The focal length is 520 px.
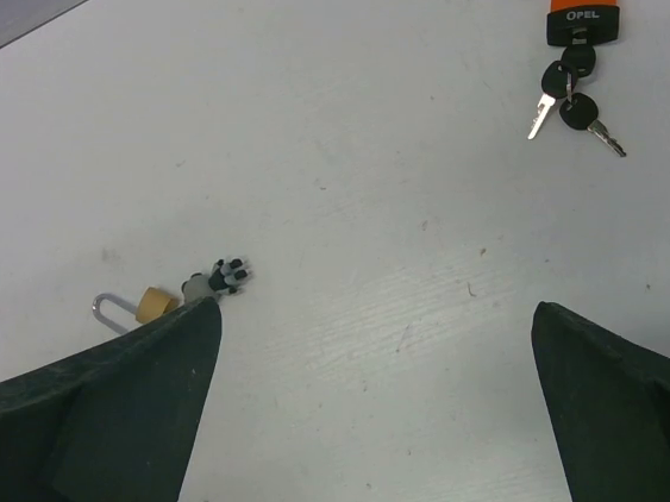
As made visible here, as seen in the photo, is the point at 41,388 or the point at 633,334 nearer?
the point at 41,388

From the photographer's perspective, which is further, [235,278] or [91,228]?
[91,228]

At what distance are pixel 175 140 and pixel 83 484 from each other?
1.352ft

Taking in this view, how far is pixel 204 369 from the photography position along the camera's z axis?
14.3cm

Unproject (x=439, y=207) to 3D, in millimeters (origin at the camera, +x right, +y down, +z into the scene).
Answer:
(76, -31, 367)

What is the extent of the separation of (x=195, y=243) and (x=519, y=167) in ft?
0.87

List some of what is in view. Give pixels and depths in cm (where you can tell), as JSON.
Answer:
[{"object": "orange OPEL lock", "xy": [582, 10], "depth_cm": 32.4}, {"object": "padlock", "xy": [156, 303]}]

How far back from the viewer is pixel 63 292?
48.6 cm

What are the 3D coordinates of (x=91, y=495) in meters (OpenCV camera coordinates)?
(-0.039, 0.040, 0.088)

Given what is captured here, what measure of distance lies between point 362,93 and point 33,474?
0.37m

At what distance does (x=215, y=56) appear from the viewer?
461 millimetres

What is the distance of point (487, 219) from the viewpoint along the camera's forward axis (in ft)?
1.16

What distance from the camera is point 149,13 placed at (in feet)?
1.63

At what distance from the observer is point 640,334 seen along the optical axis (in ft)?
1.01

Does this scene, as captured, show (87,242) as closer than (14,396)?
No

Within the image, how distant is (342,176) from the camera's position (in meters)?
0.40

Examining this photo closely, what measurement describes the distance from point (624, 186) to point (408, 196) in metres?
0.15

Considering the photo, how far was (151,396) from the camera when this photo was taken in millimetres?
110
